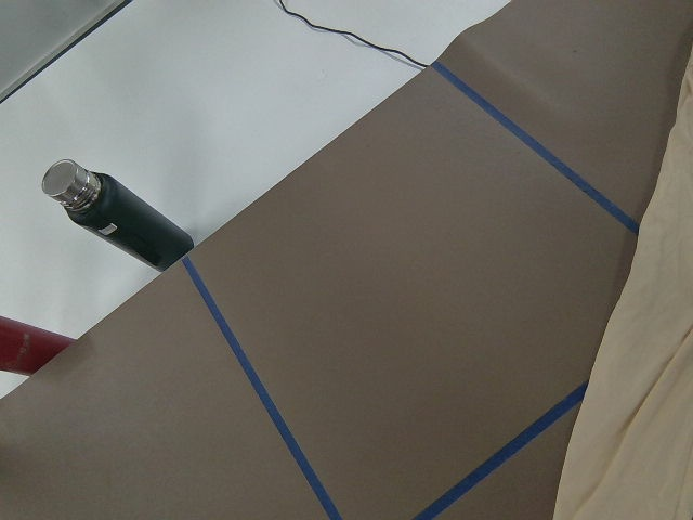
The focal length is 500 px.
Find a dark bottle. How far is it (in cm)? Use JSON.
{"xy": [100, 205], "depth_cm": 59.0}
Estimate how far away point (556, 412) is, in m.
0.459
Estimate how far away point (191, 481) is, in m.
0.528
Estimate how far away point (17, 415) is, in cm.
61.8
